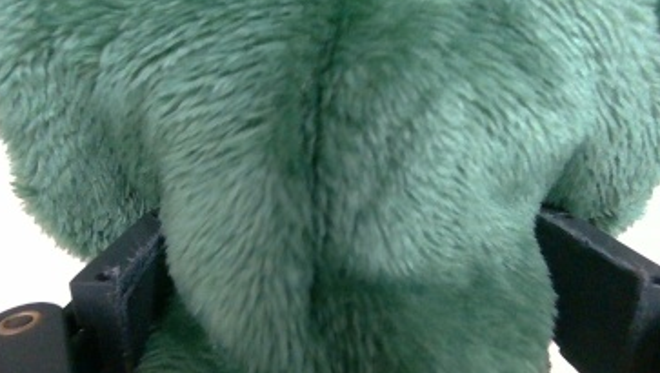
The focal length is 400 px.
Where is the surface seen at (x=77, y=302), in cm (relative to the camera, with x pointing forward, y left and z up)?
(6.3, 4.2, -1.9)

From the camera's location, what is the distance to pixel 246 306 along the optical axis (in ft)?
0.219

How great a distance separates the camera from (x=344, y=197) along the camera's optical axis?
2.59 inches

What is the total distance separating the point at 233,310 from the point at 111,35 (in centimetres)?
5.3

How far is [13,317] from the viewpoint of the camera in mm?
62

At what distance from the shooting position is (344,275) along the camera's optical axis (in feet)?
0.220

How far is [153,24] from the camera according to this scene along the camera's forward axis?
6.9 centimetres

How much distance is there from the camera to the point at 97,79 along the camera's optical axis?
7.2 cm

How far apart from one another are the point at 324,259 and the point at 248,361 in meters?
0.022

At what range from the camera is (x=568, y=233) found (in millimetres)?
80

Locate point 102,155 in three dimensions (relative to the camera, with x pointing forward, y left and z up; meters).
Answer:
(0.078, 0.045, 0.006)

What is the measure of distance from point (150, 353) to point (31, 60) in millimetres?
57

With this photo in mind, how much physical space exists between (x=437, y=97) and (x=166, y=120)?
0.154ft

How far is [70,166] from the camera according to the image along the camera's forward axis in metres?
0.078

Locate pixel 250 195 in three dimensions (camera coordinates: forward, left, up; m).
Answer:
(0.066, 0.014, -0.002)

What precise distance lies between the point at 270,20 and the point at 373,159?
2.9 cm

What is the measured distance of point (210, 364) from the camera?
0.068 meters
